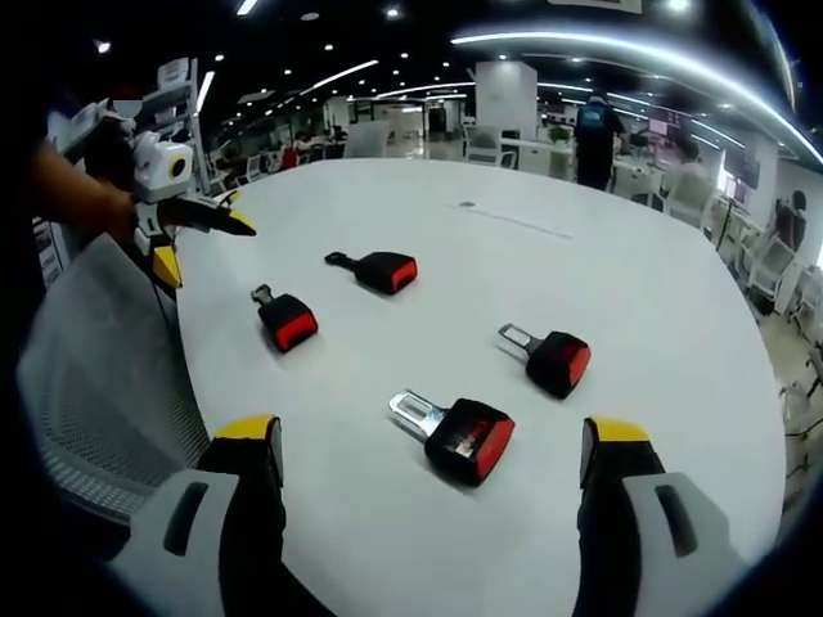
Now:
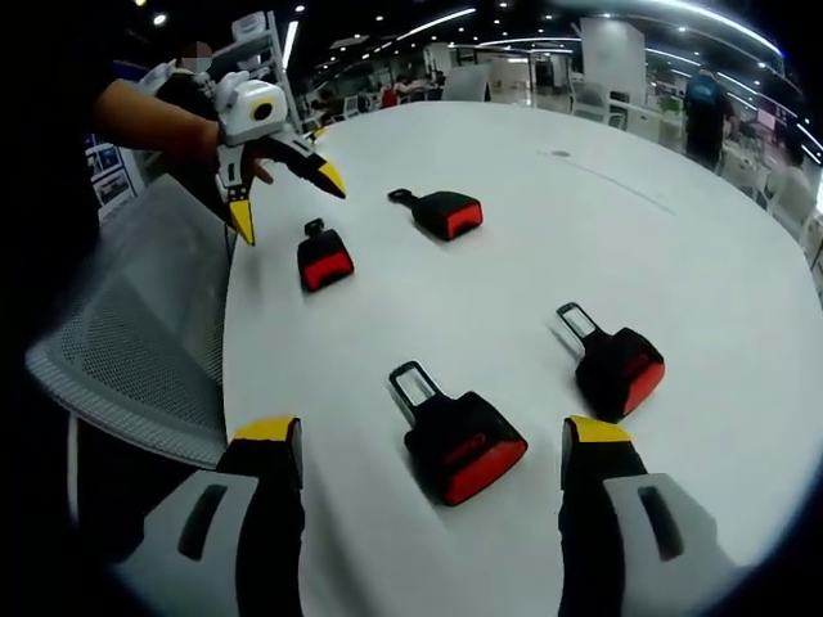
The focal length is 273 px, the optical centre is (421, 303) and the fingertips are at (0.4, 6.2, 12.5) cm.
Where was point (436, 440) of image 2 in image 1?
[448, 437]
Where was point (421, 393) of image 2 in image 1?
[420, 412]
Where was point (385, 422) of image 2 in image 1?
[397, 443]
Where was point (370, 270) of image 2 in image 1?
[331, 328]
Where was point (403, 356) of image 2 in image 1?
[394, 389]
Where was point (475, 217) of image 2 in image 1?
[412, 272]
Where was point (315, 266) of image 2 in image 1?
[285, 328]
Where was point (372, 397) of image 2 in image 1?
[377, 428]
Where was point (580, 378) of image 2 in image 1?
[529, 371]
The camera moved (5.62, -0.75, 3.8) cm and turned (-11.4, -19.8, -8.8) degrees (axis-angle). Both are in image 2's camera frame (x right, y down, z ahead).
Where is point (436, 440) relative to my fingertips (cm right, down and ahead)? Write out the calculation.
Same point in image 1: (448, 437)
Lens distortion: small
Corrected for the turn = (448, 437) rotated by (11.4, 19.8, 8.8) degrees = (527, 392)
Parallax in x = 527 − 436 = 91 px
Pixels from centre = 527 − 421 = 106 px
Depth = (focal length × move right − pixels from centre × move ahead) / parallax = (273 × 5.62 − 106 × 3.8) / 91 = (1534.26 − 402.8) / 91 = 1131.46 / 91 = 12.4 cm
Right of the camera ≈ 0.8 cm
Down from the camera ≈ 6.9 cm
From the fingertips = (right, down, depth) − fingertips = (0.8, 6.9, 12.4) − (0.4, 6.2, 12.5) = (0.4, 0.7, -0.1) cm
Would closing now pinch that exact spot? yes
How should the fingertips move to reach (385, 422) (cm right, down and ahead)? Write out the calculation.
Same point in image 1: (397, 443)
Lens distortion: small
Corrected for the turn = (397, 443) rotated by (11.4, 19.8, 8.8) degrees = (475, 384)
Parallax in x = 475 − 385 = 90 px
Pixels from centre = 475 − 421 = 54 px
Depth = (focal length × move right − pixels from centre × move ahead) / parallax = (273 × 5.62 − 54 × 3.8) / 90 = (1534.26 − 205.2) / 90 = 1329.06 / 90 = 14.8 cm
Right of the camera ≈ -2.1 cm
Down from the camera ≈ 6.9 cm
From the fingertips = (right, down, depth) − fingertips = (-2.1, 6.9, 14.8) − (0.4, 6.2, 12.5) = (-2.5, 0.7, 2.3) cm
Would closing now pinch that exact spot? no
